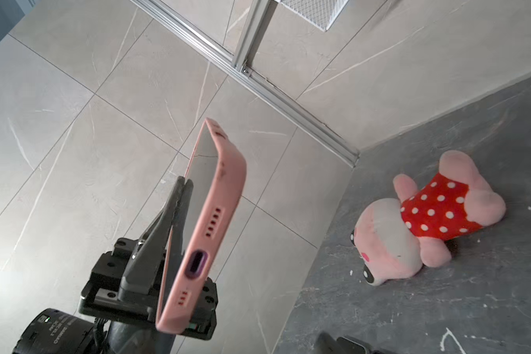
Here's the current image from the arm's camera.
1. If they were exactly equal in size, which would fill more of the frame: the pink-cased phone or the pink plush toy?
(1) the pink plush toy
(2) the pink-cased phone
(2) the pink-cased phone
2. Looking at a see-through print of this image from behind, is the pink plush toy to the left or right of the pink-cased phone?
(1) right
(2) left
(2) left
3. Suppose someone insists the pink plush toy is not closer to the camera than the pink-cased phone. Are they right or wrong?
(1) wrong
(2) right
(2) right
4. Would a gripper nudging the pink plush toy straight to the image's closest side edge push it left or right?
(1) left
(2) right
(2) right
